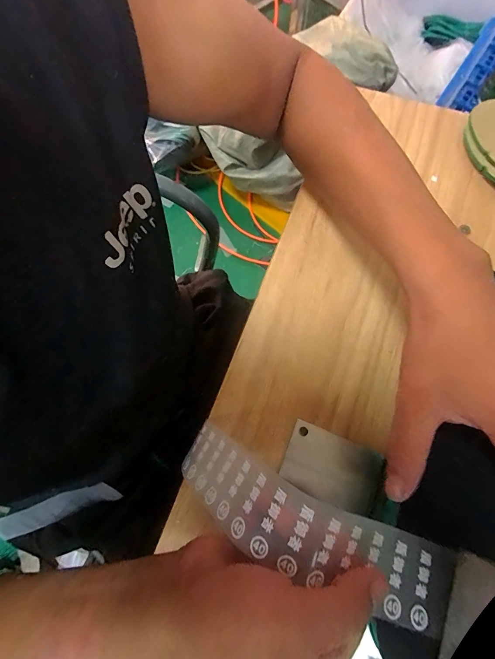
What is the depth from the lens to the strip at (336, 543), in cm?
19.4
